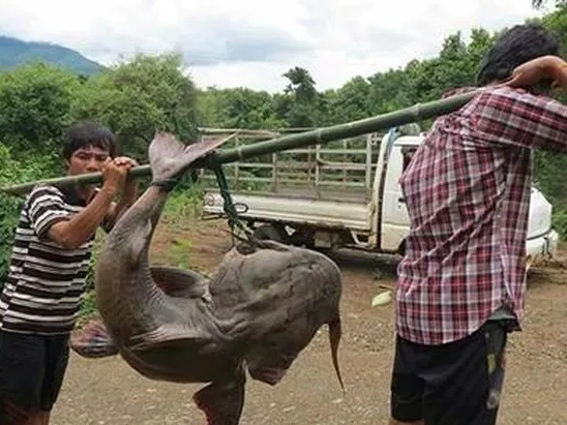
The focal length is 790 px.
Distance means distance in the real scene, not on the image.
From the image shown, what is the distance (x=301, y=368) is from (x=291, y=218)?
4.52m

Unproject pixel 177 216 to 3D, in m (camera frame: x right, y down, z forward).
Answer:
(-2.26, 0.09, 16.95)

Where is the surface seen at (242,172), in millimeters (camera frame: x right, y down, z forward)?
(-614, -607, 11942)

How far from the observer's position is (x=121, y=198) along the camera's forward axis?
2885 millimetres

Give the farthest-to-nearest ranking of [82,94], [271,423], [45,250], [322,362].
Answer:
[82,94]
[322,362]
[271,423]
[45,250]

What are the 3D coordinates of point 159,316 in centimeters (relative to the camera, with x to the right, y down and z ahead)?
(-33, 28, 214)

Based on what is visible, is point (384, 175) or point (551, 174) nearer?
point (384, 175)

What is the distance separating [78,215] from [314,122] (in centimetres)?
2463

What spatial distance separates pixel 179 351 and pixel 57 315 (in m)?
1.24

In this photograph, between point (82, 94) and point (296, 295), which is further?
point (82, 94)

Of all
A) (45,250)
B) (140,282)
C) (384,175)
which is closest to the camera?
(140,282)

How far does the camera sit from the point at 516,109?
2.15m

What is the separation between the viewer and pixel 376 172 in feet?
32.4

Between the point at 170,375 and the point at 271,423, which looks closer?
the point at 170,375

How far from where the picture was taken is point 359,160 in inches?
418

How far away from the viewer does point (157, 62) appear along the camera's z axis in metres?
30.2

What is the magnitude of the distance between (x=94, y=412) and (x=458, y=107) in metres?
3.95

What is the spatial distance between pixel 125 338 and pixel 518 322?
1.16 meters

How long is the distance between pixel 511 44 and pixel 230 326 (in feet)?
3.75

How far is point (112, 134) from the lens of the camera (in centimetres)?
317

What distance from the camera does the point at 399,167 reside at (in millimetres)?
9664

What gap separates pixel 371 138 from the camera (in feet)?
33.4

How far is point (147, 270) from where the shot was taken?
2172 millimetres
